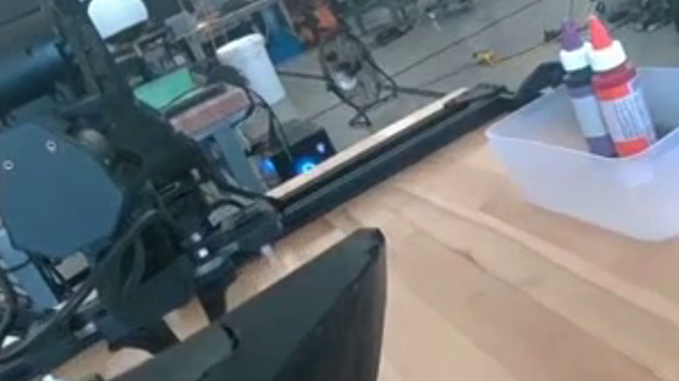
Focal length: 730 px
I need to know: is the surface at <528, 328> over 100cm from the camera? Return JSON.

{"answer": false}

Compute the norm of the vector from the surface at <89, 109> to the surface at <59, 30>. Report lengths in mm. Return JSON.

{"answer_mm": 57}

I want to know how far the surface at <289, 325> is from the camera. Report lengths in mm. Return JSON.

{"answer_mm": 76}

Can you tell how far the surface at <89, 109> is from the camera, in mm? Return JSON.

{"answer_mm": 474}

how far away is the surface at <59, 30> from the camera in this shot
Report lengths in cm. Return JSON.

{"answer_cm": 48.7}

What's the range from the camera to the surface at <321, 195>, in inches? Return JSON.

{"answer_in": 31.6}

